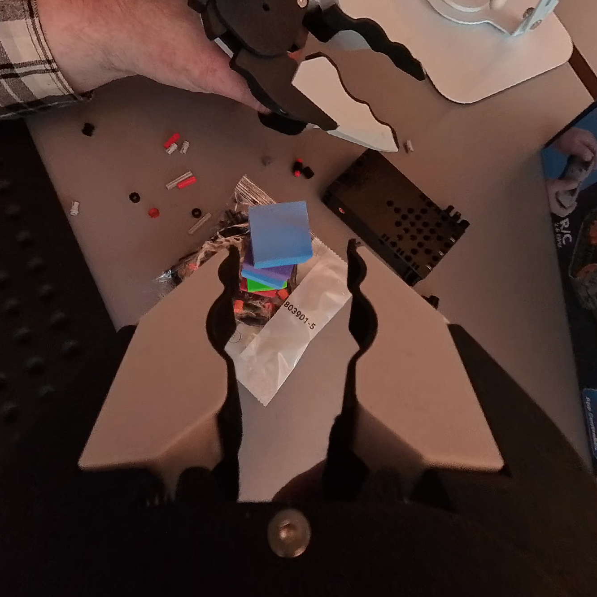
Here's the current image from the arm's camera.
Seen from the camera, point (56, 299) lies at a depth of twenty-five centimetres.
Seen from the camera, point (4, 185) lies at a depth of twenty-five centimetres.
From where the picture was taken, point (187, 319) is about nine centimetres away.
